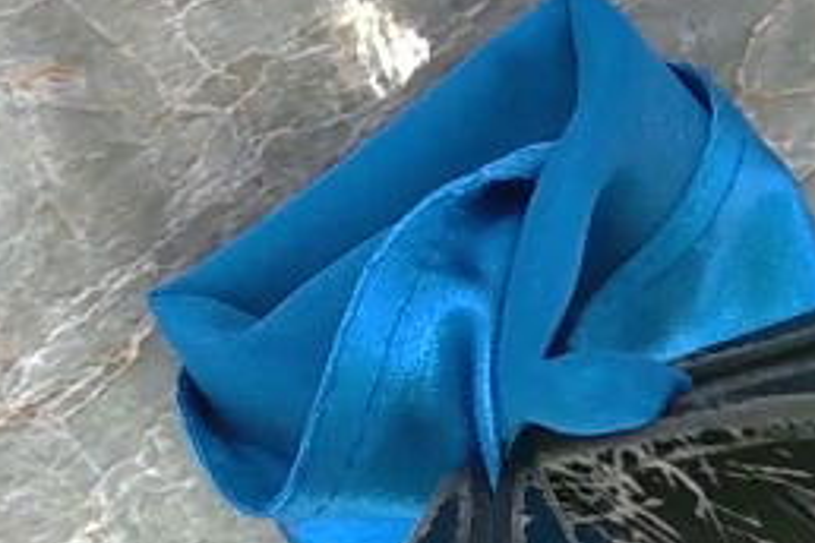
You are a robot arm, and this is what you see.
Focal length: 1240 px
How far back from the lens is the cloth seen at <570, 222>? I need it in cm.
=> approx. 14.1cm
